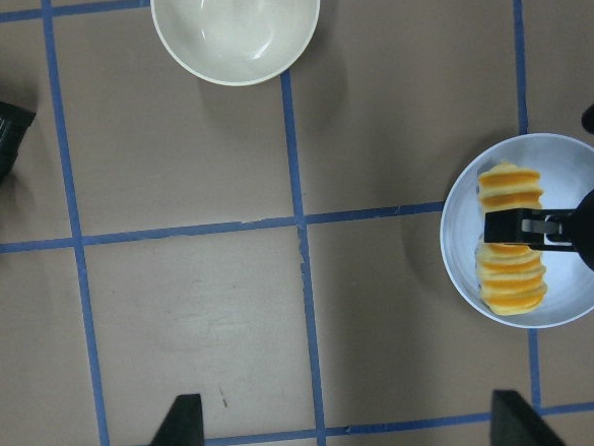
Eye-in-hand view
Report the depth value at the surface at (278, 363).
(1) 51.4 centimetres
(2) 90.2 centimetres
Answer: (1) 51.4 centimetres
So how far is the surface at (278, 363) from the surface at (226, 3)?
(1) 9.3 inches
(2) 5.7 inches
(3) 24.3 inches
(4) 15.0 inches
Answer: (4) 15.0 inches
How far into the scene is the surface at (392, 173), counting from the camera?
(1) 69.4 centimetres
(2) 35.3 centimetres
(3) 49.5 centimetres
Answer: (3) 49.5 centimetres
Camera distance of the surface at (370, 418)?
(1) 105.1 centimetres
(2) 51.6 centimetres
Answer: (2) 51.6 centimetres
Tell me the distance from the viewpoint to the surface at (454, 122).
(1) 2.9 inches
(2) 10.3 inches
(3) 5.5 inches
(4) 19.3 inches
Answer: (4) 19.3 inches
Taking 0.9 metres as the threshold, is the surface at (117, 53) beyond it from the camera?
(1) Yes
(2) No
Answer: (2) No
